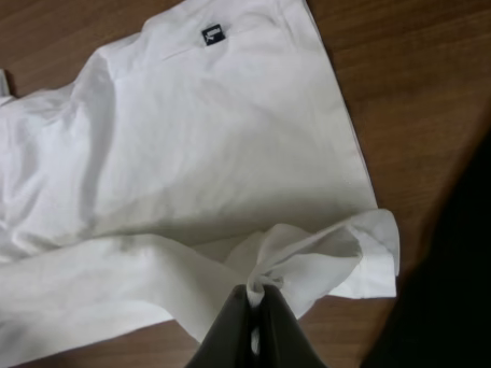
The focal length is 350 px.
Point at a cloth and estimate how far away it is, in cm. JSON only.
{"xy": [146, 186], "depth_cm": 33.0}
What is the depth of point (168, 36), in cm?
30.5
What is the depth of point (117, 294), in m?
0.343
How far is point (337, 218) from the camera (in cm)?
28.7
